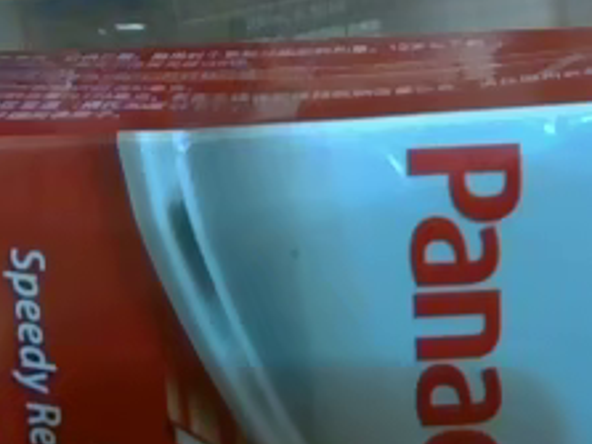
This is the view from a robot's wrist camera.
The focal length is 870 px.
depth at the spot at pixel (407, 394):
0.067 metres.
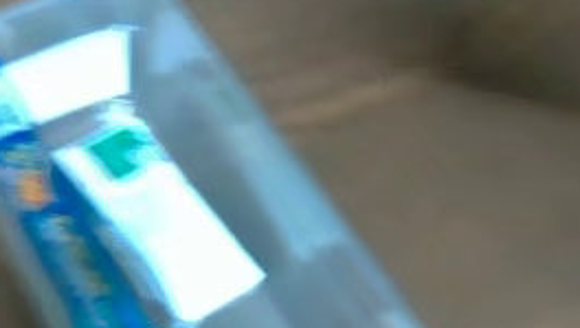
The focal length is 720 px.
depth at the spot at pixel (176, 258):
0.370 metres.
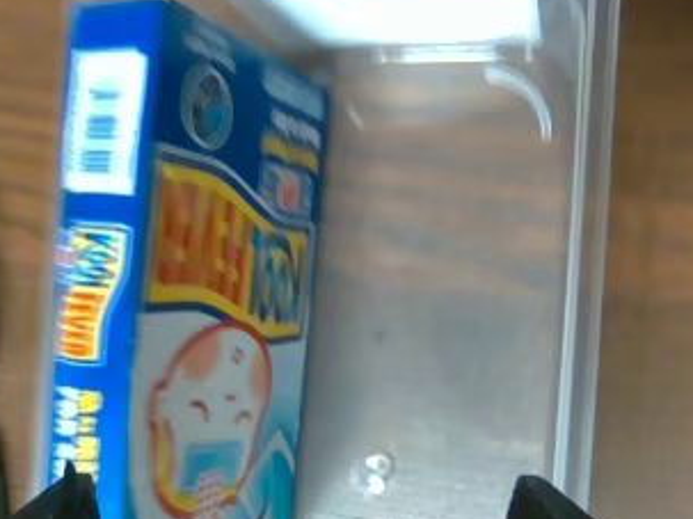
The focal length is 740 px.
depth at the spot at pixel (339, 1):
0.218 metres.
